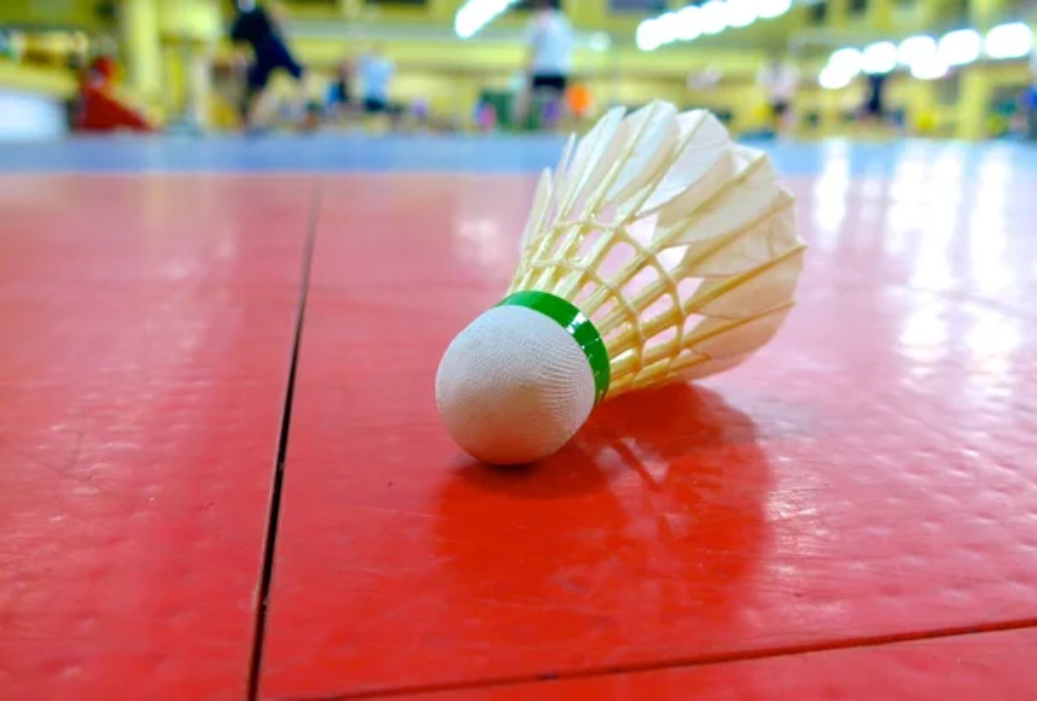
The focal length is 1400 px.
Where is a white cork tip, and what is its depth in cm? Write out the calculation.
Position in the image: (514, 387)
Edge pixels: (464, 448), (560, 327)
Size in the image = √((560 − 464)² + (448 − 327)²) = 154 px
Real size ≈ 2.5 cm
Distance = focal length × real size / size in the image = 1400 × 2.5 / 154 = 22.7 cm
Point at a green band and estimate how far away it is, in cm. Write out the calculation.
Position in the image: (572, 328)
Edge pixels: (529, 290), (610, 378)
Size in the image = √((610 − 529)² + (378 − 290)²) = 120 px
Real size ≈ 2.0 cm
Distance = focal length × real size / size in the image = 1400 × 2.0 / 120 = 23.3 cm
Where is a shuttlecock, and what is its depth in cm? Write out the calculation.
Position in the image: (626, 282)
Edge pixels: (457, 441), (764, 154)
Size in the image = √((764 − 457)² + (441 − 154)²) = 420 px
Real size ≈ 7.5 cm
Distance = focal length × real size / size in the image = 1400 × 7.5 / 420 = 25.0 cm
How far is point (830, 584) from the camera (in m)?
0.200
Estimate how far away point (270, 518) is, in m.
0.215
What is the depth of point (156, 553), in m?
0.205
